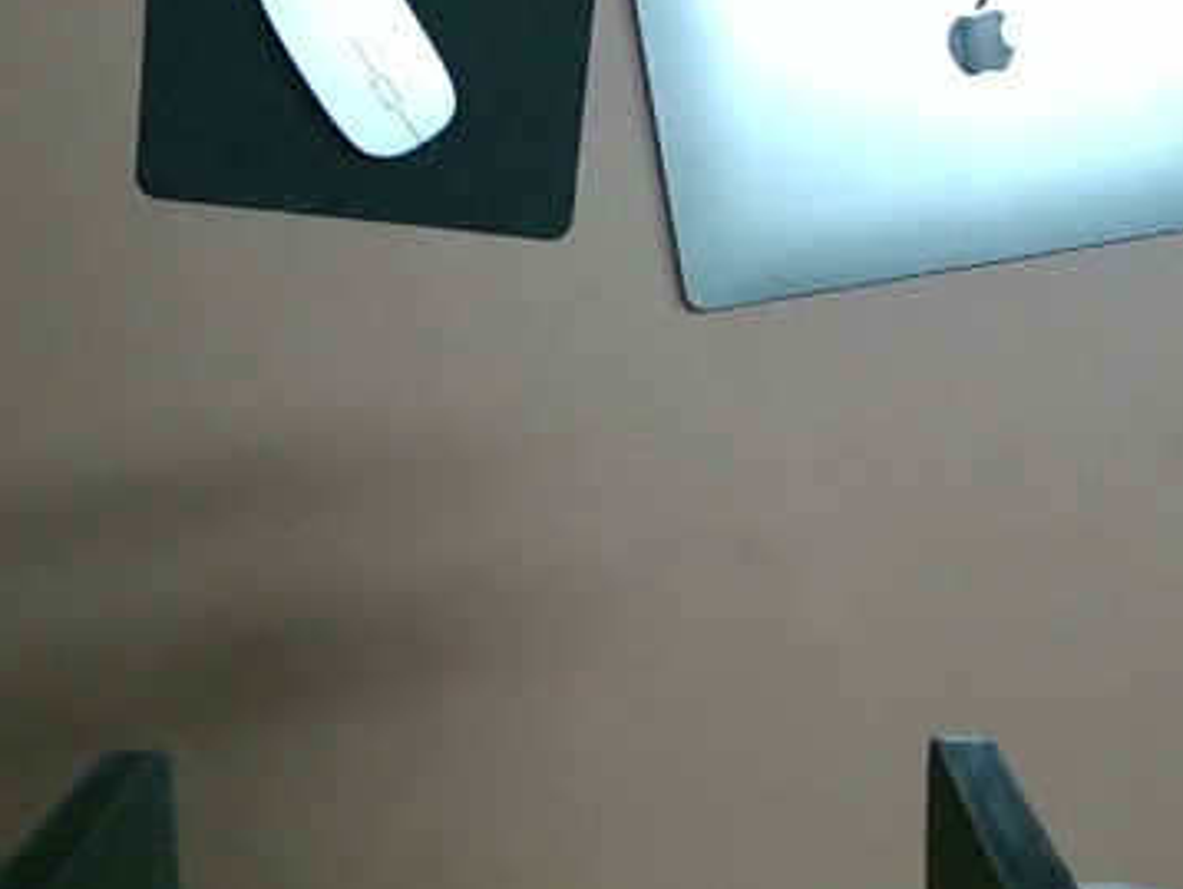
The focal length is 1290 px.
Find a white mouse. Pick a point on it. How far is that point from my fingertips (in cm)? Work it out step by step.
Where the fingertips would meet: pixel (557, 772), depth ≈ 16.4 cm
White mouse: pixel (351, 34), depth ≈ 57.2 cm
Ahead = object depth - fingertip depth = 57.2 - 16.4 = 40.8 cm
Right of the fingertips ≈ -11.8 cm
Down from the fingertips ≈ -17.6 cm
Distance = sqrt(ahead^2 + right^2 + down^2) = sqrt(40.8^2 + (-11.8)^2 + (-17.6)^2) = 46.0 cm
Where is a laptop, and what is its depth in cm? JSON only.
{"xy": [983, 28], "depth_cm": 58.8}
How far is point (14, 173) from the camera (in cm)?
60.3
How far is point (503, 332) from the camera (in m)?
0.613
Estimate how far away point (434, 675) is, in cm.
63.3
